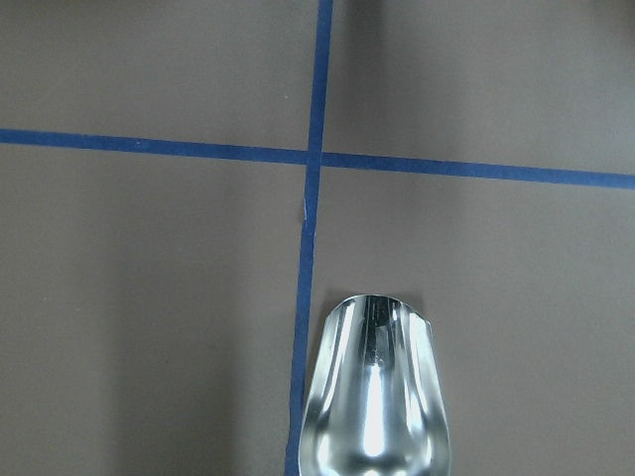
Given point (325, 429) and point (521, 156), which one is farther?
point (521, 156)

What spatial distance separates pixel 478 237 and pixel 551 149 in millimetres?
84

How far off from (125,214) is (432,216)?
0.219m

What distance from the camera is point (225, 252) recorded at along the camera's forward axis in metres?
0.328

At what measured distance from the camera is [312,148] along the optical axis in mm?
328

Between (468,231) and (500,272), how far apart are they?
38 millimetres

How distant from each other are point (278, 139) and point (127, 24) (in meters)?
0.132

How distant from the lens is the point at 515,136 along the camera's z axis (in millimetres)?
334

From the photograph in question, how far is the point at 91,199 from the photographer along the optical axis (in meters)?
0.323

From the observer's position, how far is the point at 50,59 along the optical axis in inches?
12.60

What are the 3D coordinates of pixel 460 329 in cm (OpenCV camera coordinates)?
(10.4, 6.8, 33.5)

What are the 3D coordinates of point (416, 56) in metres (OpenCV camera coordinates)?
(0.070, -0.130, 0.330)

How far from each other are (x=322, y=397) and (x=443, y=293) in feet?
0.371

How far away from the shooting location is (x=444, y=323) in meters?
0.334

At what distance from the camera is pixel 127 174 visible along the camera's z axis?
32.4 centimetres

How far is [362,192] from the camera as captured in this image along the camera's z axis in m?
0.330

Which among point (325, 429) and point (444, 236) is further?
point (444, 236)

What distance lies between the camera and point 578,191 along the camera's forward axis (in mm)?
336

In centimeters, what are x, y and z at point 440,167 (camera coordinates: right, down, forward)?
(8.8, -5.0, 33.2)
